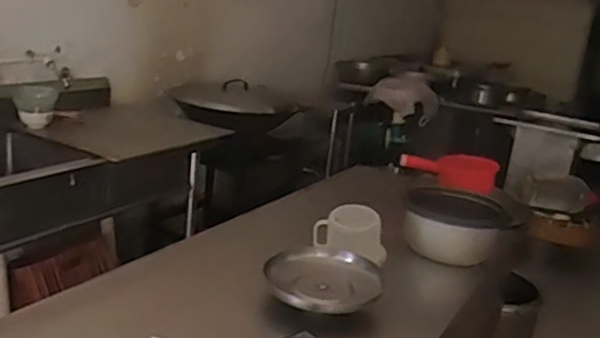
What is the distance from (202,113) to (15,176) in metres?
1.172

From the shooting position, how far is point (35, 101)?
224.8 centimetres

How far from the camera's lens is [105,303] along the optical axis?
1030 millimetres

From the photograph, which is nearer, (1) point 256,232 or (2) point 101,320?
(2) point 101,320

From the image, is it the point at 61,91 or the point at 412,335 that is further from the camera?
the point at 61,91

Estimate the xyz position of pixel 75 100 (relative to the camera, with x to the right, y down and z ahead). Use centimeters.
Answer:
(-89.6, -27.1, 242.7)

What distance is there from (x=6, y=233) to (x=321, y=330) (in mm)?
1109

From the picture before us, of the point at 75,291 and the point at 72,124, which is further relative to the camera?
the point at 72,124

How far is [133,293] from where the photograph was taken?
105.7 cm

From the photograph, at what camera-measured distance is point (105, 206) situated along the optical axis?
190.0 cm

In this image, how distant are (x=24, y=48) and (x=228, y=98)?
3.093ft

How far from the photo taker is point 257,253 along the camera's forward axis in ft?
4.011

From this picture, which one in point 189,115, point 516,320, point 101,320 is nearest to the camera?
point 101,320

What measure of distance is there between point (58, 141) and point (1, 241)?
571 mm

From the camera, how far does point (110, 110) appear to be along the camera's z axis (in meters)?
2.572

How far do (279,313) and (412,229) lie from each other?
1.568 ft

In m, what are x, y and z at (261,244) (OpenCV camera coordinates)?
(-0.080, 0.157, 1.267)

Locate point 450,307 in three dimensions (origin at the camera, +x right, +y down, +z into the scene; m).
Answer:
(0.305, 0.280, 1.235)

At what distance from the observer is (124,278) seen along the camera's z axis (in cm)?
112.2

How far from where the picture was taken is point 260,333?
1.019m

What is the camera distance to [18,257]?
85.03 inches

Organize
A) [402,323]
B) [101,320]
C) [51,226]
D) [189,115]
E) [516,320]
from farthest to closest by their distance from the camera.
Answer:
[189,115] > [516,320] > [51,226] > [402,323] > [101,320]

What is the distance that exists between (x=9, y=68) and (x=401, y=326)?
1.826 meters
